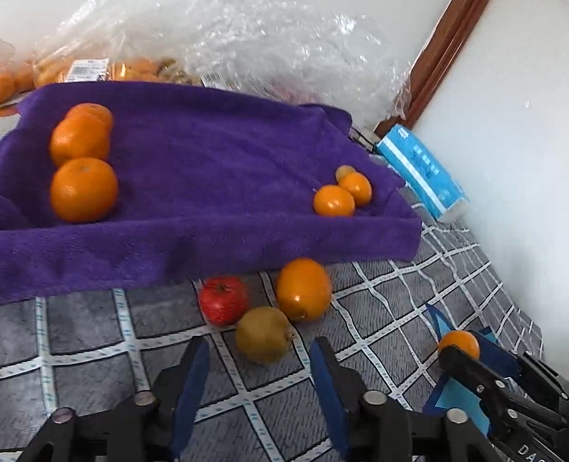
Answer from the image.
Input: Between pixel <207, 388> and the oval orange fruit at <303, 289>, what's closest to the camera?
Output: pixel <207, 388>
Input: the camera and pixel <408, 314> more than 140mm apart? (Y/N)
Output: Y
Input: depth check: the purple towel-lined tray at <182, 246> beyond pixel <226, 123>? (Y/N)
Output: N
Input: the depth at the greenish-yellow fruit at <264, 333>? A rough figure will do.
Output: approximately 12cm
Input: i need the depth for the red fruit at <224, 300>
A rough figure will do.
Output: approximately 13cm
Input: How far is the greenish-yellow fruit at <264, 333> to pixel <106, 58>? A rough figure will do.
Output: approximately 33cm
